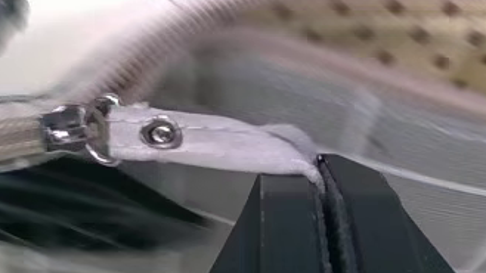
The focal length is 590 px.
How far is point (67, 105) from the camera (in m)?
0.10
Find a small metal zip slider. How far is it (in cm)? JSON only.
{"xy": [74, 127], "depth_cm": 9.7}
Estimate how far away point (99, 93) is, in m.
0.10
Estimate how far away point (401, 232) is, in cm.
7.3
